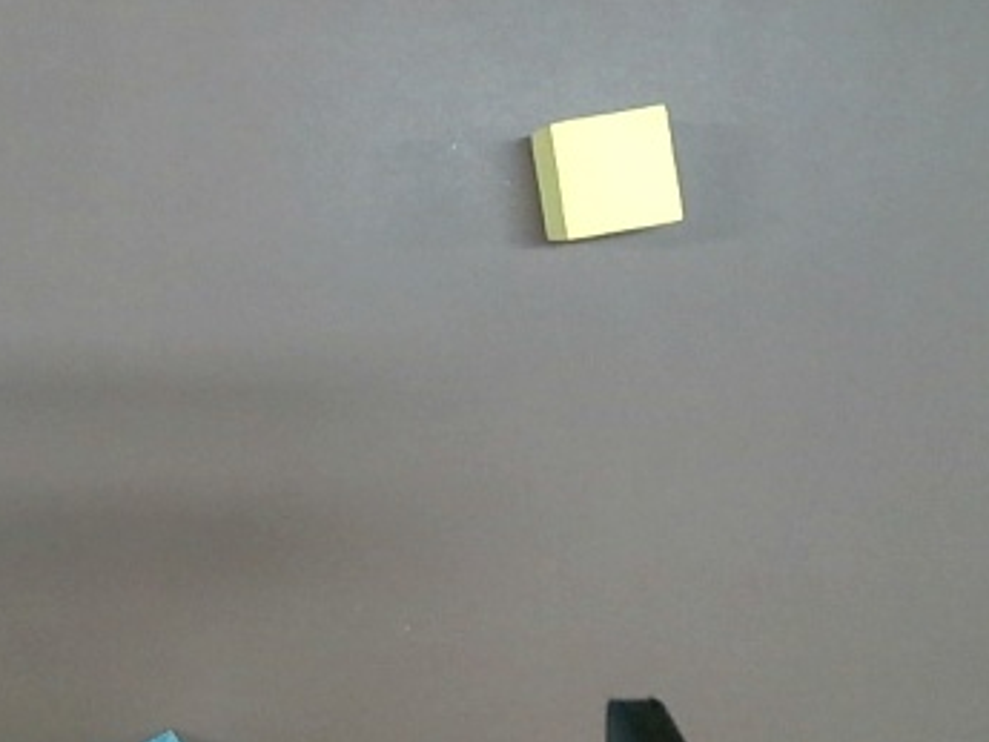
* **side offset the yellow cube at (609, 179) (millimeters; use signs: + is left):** -139
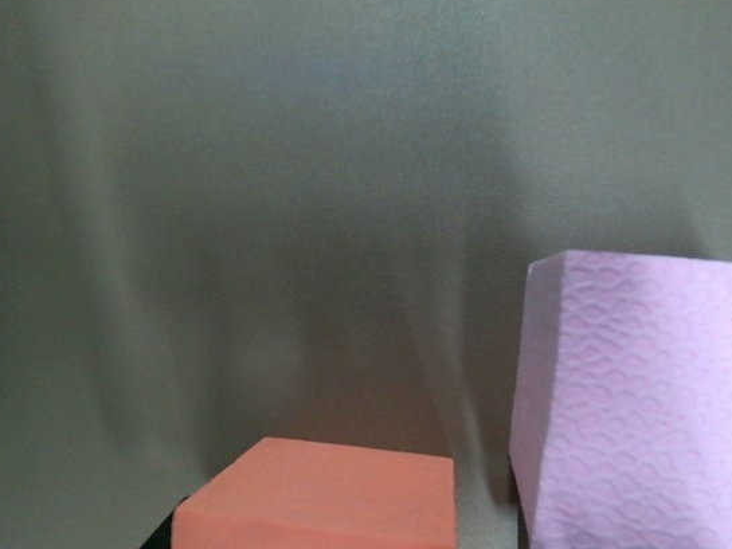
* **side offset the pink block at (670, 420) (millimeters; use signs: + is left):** -60
